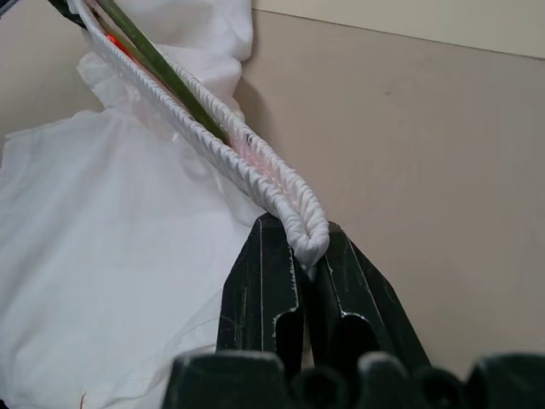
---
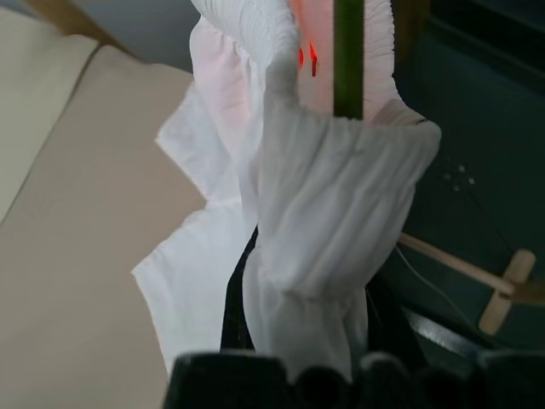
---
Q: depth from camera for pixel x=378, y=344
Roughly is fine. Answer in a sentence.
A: The depth is 73 mm.
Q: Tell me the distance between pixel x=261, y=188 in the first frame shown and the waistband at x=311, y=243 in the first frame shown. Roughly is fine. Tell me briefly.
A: Best guess: 22 mm.
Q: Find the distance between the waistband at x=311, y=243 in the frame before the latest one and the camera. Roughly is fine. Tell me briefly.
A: About 68 mm from the camera.
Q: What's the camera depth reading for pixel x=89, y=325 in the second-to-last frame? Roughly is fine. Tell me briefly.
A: Estimated at 234 mm.
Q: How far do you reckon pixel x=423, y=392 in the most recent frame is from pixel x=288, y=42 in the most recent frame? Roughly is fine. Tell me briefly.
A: roughly 85 mm
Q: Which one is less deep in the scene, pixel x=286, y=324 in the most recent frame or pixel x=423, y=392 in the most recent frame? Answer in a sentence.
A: The nearer one is pixel x=423, y=392 in the most recent frame.
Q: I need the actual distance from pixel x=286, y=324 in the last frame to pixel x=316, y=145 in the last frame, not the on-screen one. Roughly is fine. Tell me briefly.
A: Around 44 mm, point to point.
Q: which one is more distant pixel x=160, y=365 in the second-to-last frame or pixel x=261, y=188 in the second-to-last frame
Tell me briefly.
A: Probably pixel x=160, y=365 in the second-to-last frame.
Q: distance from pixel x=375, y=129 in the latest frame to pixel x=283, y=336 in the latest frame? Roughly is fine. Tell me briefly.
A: roughly 55 mm
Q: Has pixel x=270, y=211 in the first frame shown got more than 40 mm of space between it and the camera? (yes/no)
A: Yes
